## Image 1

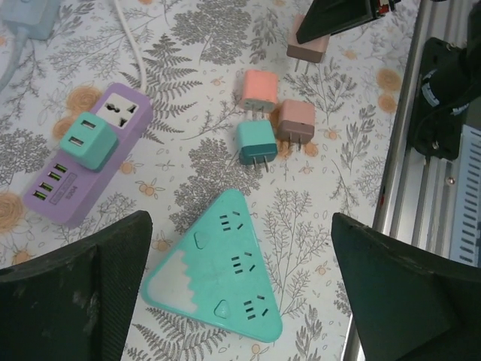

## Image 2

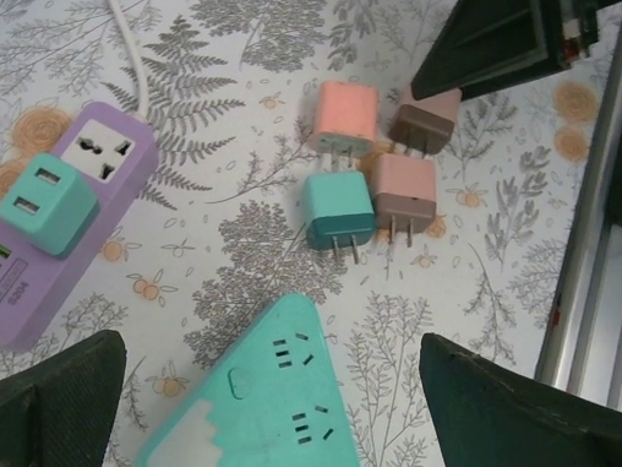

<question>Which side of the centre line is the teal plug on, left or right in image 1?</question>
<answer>left</answer>
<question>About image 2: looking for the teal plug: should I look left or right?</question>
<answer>left</answer>
